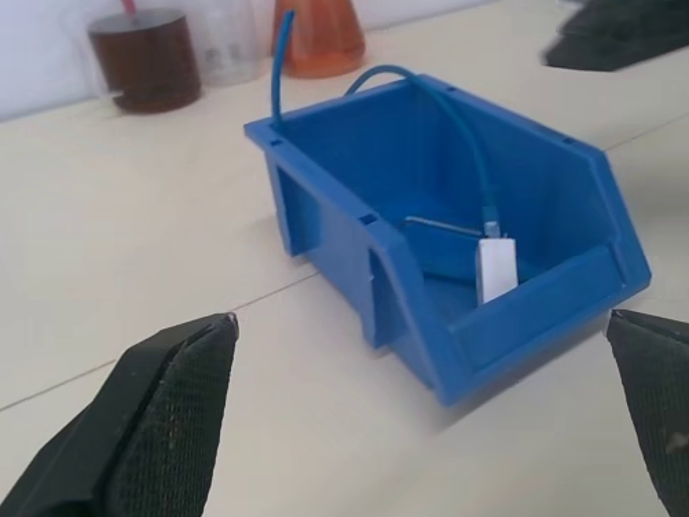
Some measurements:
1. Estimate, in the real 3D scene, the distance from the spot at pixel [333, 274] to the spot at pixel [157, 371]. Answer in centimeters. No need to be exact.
24cm.
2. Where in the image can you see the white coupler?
[498, 271]
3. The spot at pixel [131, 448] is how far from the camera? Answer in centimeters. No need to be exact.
6cm.
